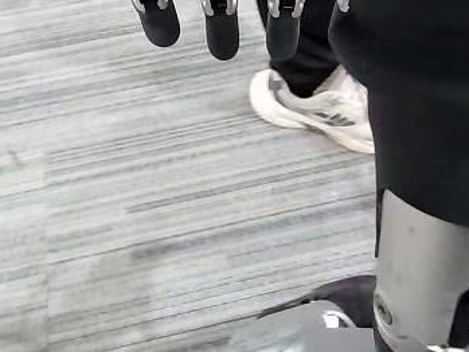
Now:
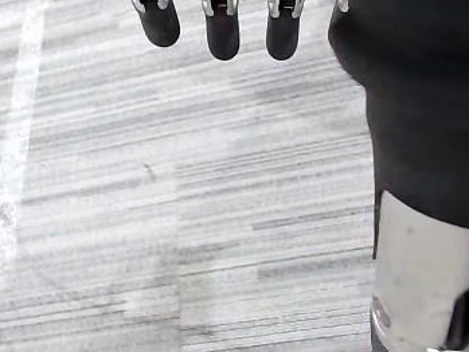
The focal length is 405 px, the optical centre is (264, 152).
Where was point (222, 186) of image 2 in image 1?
[95, 170]
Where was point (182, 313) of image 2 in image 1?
[50, 302]
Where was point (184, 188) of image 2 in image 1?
[54, 175]
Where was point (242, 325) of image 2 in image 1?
[113, 308]
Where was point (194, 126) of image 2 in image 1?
[65, 110]
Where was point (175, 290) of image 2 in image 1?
[43, 280]
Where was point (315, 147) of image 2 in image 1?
[190, 129]
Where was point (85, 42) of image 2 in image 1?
out of view
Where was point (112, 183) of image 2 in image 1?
out of view
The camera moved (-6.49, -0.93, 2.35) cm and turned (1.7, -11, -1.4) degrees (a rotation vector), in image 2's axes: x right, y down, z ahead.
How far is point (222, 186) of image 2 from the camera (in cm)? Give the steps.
Match in image 1: (95, 170)
Lens distortion: small
Without the rotation = (95, 170) rotated by (-1.7, 11, 1.4) degrees = (180, 178)
Shift in x = 180 − 222 = -42 px
Pixels from centre = 180 − 264 = -84 px
Depth = (focal length × move right − pixels from centre × move ahead) ÷ shift = (405 × (-6.49) − (-84) × 2.35) ÷ (-42) = (-2628.45 − (-197.4)) ÷ (-42) = -2431.05 ÷ (-42) = 57.9 cm
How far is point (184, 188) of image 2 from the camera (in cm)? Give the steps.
Match in image 1: (54, 175)
Lens distortion: small
Without the rotation = (54, 175) rotated by (-1.7, 11, 1.4) degrees = (144, 181)
Shift in x = 144 − 184 = -40 px
Pixels from centre = 144 − 264 = -120 px
Depth = (focal length × move right − pixels from centre × move ahead) ÷ shift = (405 × (-6.49) − (-120) × 2.35) ÷ (-40) = (-2628.45 − (-282)) ÷ (-40) = -2346.45 ÷ (-40) = 58.7 cm
